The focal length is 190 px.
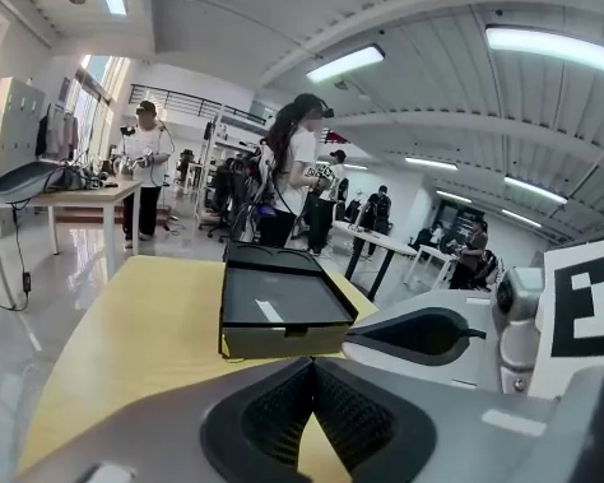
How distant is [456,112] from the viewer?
445.9 centimetres

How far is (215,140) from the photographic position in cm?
550.4

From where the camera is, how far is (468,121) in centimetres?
442.9

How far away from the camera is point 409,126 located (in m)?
6.483

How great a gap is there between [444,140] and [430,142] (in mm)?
674

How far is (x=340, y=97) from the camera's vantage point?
20.616 ft

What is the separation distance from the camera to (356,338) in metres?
0.193

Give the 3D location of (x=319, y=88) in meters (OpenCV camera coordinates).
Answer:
(0.533, -5.492, 6.053)

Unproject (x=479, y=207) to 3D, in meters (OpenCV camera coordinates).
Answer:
(10.313, -2.364, 8.777)

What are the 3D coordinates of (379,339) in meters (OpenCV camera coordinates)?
(0.082, 0.103, 0.177)

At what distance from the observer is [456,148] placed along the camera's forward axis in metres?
6.283

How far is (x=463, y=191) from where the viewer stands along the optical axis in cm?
911.7

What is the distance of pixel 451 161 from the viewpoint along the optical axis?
7.444 metres
